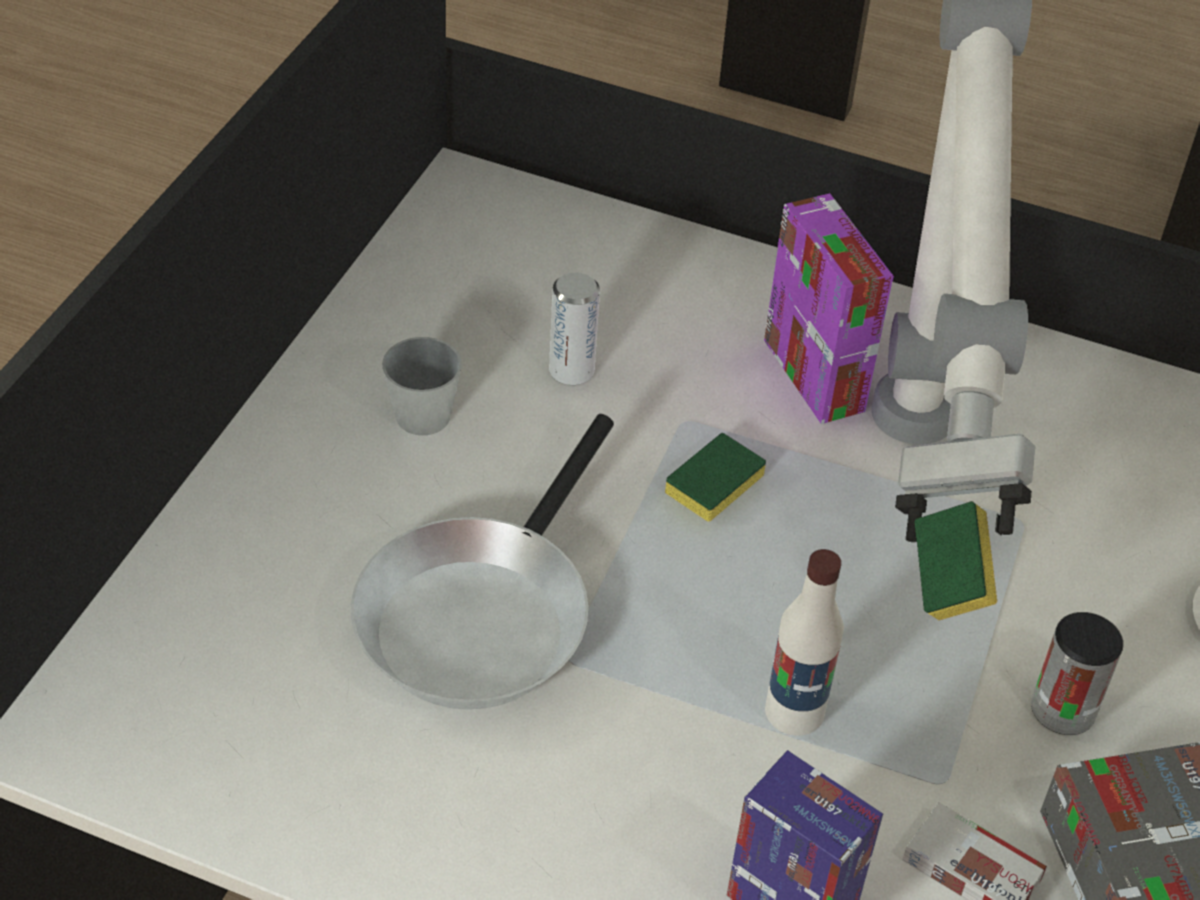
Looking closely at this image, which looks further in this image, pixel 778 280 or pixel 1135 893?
pixel 778 280

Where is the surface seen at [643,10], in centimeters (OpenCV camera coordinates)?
(9.2, -93.4, 420.9)

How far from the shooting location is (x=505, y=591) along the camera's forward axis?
2.070m

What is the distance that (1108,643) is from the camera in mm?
1910

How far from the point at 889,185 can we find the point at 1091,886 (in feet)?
3.048

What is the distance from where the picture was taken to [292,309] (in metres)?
2.290

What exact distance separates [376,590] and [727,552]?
1.243 ft

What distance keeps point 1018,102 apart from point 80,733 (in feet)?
8.882

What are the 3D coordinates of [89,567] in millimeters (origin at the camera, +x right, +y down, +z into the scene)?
(-518, 119, 2010)

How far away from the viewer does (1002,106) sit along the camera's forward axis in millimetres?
1982

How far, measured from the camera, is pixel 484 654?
2012 millimetres

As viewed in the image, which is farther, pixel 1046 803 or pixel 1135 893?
pixel 1046 803

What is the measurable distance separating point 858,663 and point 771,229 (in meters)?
0.695

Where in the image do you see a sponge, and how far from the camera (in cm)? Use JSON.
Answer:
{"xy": [955, 561], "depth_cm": 186.9}

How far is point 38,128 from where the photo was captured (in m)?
3.829

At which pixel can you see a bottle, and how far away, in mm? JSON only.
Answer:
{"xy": [807, 650], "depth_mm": 1867}

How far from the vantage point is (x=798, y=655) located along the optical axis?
187.6 centimetres

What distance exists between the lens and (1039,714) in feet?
6.504

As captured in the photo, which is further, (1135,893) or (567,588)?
(567,588)
